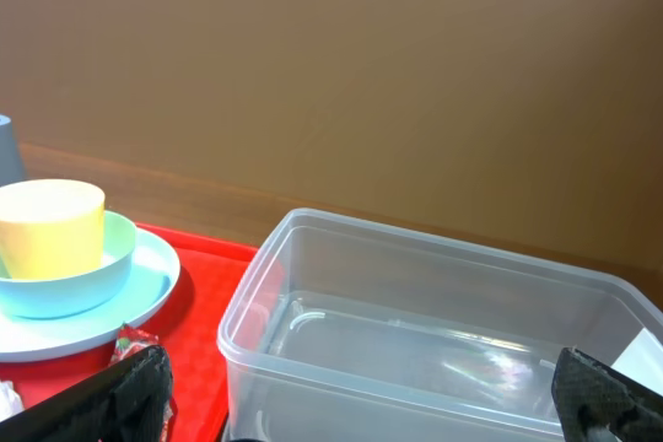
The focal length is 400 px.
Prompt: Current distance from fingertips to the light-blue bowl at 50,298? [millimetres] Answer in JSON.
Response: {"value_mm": 317}

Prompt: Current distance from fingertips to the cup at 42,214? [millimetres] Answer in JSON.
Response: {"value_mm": 308}

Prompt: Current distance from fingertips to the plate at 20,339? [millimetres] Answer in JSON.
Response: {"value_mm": 319}

